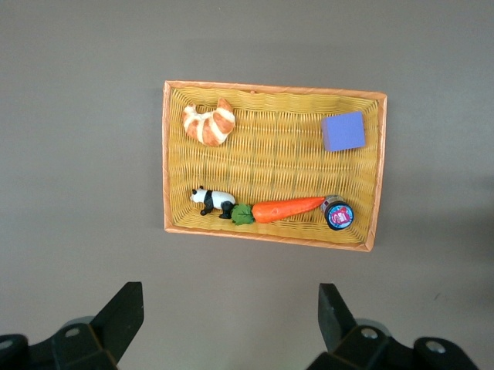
1. Robot gripper fingers open to 20 centimeters: is the basket seen at column 273, row 158 too wide to fit between them?
(A) Yes
(B) No
(A)
2. Looking through the camera, how would the basket seen at column 273, row 158 have to move, left/right, up/down and forward/back, to end up at the carrot seen at column 272, row 211?
(A) left: 0.5 centimeters, then down: 10.5 centimeters, then back: 2.0 centimeters
(B) left: 0.5 centimeters, then up: 10.5 centimeters, then back: 2.0 centimeters
(A)
